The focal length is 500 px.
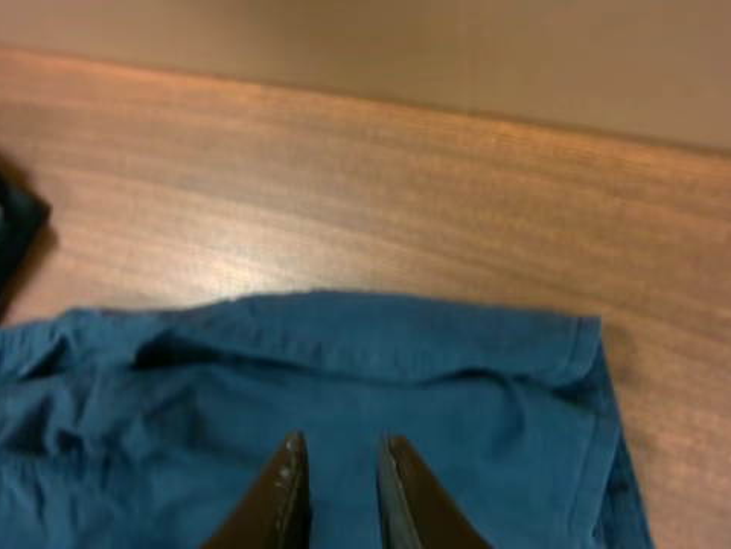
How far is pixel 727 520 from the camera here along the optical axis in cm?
23.8

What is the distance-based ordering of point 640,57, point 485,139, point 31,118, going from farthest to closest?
point 31,118
point 485,139
point 640,57

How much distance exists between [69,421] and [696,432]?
337mm

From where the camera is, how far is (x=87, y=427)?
0.276 meters

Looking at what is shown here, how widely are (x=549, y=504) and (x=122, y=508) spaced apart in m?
0.235

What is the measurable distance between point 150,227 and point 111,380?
0.135m

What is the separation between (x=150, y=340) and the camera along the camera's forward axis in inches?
11.23

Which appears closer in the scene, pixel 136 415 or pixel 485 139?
pixel 136 415

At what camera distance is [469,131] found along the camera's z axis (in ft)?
1.060

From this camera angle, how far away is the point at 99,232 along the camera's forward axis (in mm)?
390

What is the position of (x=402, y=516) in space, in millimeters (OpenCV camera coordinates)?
(5, 31, 64)

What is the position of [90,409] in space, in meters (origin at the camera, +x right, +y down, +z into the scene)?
(-0.158, 0.078, 0.279)

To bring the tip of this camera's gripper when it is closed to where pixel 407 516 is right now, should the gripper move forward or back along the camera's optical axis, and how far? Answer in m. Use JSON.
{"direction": "back", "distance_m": 0.032}

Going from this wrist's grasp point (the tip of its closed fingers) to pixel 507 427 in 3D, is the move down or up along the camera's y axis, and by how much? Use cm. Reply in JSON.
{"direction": "down", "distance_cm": 4.0}

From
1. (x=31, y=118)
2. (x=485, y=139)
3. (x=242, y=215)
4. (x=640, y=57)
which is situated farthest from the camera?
(x=31, y=118)

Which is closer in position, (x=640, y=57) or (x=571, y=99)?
(x=640, y=57)

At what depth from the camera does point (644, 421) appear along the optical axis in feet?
0.844

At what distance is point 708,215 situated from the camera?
0.893 feet

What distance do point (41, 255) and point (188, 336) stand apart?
21.9cm

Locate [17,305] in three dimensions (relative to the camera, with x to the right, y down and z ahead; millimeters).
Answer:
(-286, 26, 395)

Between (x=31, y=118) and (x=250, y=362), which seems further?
(x=31, y=118)

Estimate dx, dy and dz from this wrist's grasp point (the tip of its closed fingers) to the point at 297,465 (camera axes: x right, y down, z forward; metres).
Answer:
(-0.008, -0.005, -0.019)

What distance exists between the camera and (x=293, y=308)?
0.884 feet

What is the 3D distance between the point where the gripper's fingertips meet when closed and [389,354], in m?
0.153

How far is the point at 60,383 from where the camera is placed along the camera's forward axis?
11.36 inches

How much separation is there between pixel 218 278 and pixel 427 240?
0.150 metres

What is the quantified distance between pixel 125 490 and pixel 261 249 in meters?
0.170
